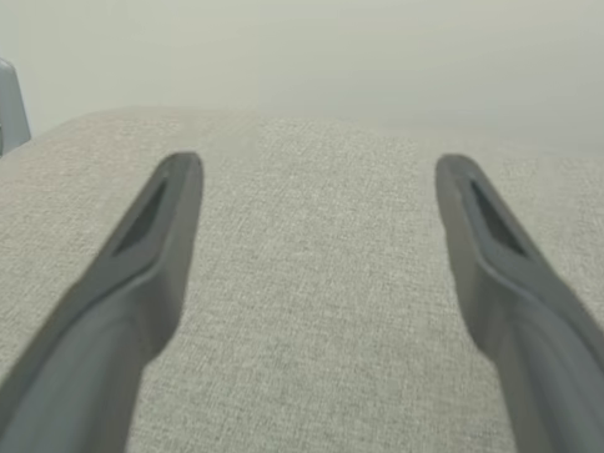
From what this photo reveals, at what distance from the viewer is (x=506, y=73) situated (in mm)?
683

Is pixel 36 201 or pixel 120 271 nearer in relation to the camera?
pixel 120 271

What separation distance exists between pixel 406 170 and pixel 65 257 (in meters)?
0.21

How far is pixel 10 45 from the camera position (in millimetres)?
887

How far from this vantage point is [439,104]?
0.73 metres

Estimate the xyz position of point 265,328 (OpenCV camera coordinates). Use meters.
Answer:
(-0.016, 0.045, 0.282)

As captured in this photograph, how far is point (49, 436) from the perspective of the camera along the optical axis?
66mm

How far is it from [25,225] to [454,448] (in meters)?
0.26

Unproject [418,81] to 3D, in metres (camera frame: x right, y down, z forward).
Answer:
(0.143, -0.175, 0.723)

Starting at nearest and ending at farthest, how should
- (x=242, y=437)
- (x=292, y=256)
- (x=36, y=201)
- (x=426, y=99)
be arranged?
(x=242, y=437) < (x=292, y=256) < (x=36, y=201) < (x=426, y=99)

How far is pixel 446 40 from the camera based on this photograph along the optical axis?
68.2 centimetres

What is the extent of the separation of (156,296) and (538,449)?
50 millimetres

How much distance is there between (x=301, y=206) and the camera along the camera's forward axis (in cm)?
36.2

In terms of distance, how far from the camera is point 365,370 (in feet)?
0.86

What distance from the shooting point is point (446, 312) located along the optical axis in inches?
11.19

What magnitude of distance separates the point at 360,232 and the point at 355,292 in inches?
1.92

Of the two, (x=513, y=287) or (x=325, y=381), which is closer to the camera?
(x=513, y=287)

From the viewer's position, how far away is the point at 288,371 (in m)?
0.26

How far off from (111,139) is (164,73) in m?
0.40

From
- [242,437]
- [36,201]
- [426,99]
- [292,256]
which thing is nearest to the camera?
[242,437]

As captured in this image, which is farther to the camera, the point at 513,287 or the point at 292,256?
the point at 292,256

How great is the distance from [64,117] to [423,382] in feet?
2.68

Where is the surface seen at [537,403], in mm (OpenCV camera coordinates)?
(26, 19, 69)
